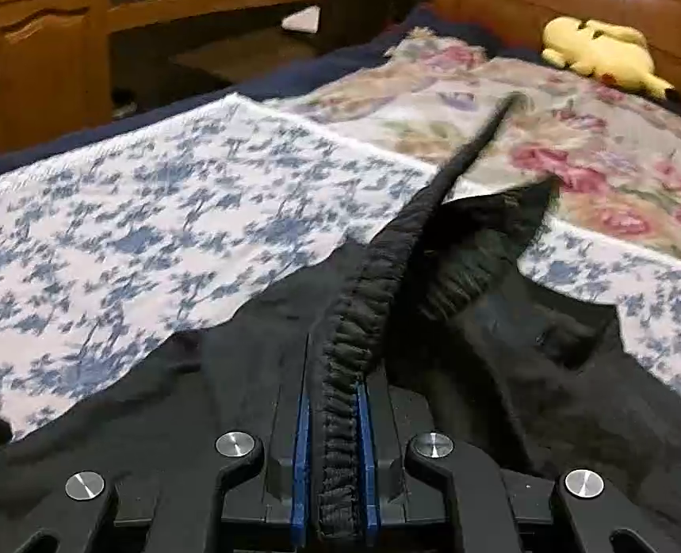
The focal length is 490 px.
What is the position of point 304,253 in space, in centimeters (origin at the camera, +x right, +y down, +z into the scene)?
(-3.8, -2.4, 51.5)

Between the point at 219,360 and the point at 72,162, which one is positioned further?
the point at 72,162

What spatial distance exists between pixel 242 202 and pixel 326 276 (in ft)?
0.625

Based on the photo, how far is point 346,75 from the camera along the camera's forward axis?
42.16 inches

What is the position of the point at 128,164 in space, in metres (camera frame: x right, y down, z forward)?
(-0.283, -0.145, 0.603)

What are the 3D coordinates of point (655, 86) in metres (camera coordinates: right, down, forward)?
(0.962, -0.547, 1.190)

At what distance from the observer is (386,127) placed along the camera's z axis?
86.1 centimetres

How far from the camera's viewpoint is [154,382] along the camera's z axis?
33.7cm

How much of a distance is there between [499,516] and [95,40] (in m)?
1.315

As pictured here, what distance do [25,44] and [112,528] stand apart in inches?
47.17

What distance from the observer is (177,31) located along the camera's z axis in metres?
1.313

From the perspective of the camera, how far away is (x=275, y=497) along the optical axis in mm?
77

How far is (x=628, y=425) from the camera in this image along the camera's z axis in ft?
1.195

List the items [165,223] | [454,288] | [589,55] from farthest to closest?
[589,55]
[165,223]
[454,288]

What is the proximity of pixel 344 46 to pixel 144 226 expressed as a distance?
100.2cm

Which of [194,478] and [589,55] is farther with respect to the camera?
[589,55]

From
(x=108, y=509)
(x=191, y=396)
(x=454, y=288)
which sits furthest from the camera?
(x=191, y=396)

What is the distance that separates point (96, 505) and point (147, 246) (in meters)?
0.451

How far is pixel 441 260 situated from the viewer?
0.669ft

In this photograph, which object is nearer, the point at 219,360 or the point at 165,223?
the point at 219,360

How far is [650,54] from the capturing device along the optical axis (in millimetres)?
1265

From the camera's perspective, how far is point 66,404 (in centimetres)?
31.5

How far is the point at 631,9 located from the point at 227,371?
1.672m
